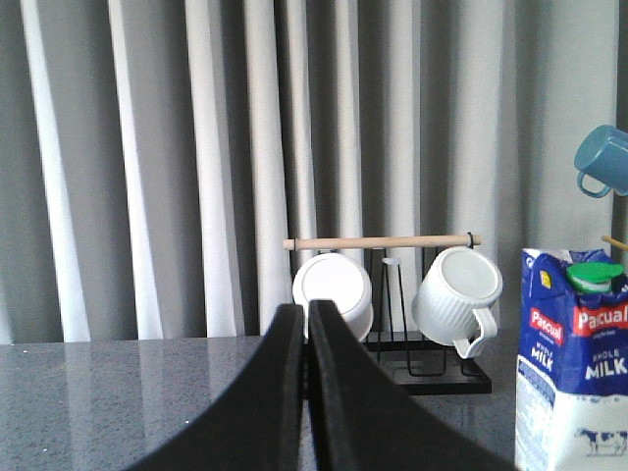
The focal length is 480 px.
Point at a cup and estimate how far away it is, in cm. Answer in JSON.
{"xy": [461, 287], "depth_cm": 52.0}
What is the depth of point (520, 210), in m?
0.767
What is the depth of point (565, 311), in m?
0.347
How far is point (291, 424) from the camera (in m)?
0.071
